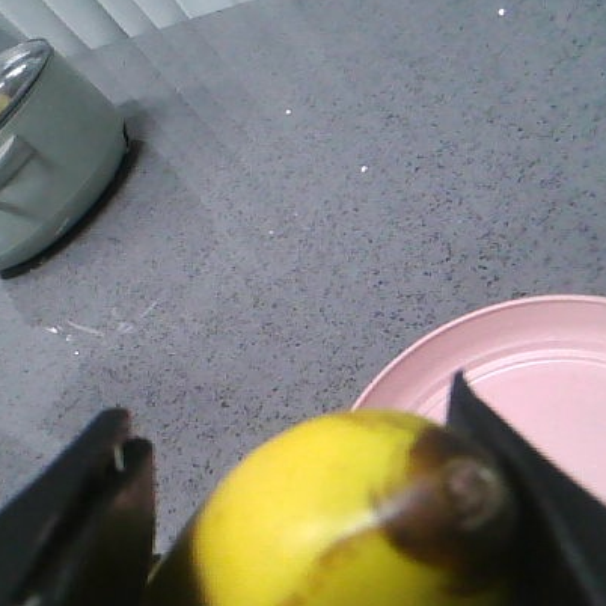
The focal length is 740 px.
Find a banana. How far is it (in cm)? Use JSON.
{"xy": [365, 523], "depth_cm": 8.0}
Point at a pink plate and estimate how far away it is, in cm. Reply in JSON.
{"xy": [600, 379], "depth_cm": 33.4}
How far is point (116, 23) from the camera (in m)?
1.153
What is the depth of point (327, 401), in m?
0.433
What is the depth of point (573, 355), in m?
0.346
